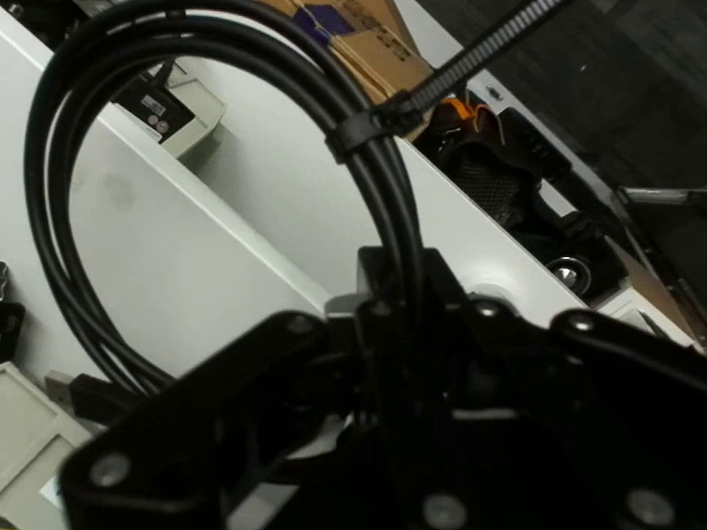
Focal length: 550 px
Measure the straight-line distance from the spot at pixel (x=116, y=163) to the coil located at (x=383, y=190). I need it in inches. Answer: 7.3 in.
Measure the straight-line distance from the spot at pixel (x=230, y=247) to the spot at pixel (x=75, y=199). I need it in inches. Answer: 3.7 in.
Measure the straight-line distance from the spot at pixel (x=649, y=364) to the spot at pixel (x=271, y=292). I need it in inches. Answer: 8.0 in.
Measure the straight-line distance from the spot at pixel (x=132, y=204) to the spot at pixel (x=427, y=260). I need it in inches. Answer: 7.3 in.
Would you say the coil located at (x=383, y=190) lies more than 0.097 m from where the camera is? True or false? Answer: True.
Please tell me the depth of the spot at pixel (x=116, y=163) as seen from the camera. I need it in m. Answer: 0.276 m.
